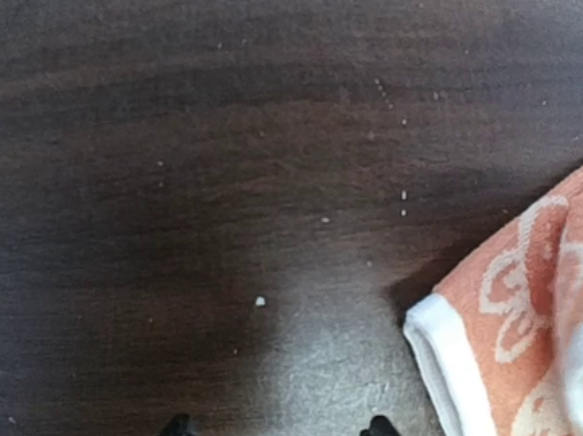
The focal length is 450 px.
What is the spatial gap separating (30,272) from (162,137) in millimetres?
58

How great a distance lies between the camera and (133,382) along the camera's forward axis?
0.13 metres

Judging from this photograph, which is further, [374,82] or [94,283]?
[374,82]

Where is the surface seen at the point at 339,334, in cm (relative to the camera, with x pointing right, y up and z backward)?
(1.6, -3.7, -14.2)

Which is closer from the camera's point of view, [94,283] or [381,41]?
[94,283]

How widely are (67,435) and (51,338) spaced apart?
0.03m

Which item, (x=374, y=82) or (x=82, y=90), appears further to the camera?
(x=374, y=82)

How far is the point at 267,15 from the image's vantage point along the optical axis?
0.14m

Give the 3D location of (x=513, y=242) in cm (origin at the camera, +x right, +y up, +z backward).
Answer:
(7.7, -0.9, -14.5)

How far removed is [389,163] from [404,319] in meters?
0.05

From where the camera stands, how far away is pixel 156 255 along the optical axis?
5.12 inches

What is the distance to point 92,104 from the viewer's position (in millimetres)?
126

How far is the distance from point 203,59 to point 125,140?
0.04m

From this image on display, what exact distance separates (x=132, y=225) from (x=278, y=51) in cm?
7.1

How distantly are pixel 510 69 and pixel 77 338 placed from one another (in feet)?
0.60

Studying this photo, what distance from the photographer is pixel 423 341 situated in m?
0.14

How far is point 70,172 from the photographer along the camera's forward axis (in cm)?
12.4

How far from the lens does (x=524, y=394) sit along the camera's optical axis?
14.9 cm

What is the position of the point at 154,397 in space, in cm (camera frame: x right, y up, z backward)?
(-4.2, -5.6, -12.9)

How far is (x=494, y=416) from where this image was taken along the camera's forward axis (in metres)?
0.14

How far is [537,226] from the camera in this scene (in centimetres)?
14.8
